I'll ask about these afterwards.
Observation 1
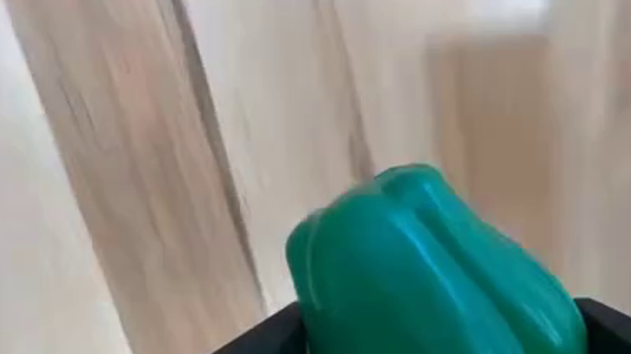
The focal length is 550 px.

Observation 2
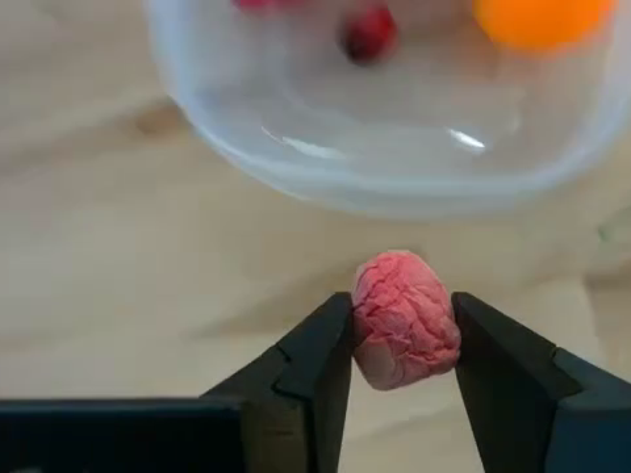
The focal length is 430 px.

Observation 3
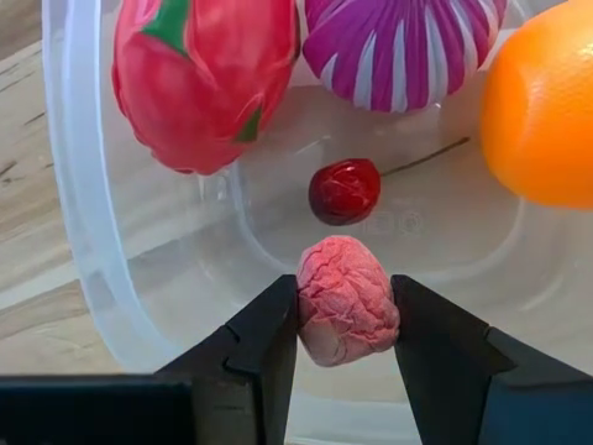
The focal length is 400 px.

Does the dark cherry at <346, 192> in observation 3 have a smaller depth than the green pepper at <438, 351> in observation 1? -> no
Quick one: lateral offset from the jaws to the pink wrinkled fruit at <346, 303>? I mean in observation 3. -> left: 0.3 centimetres
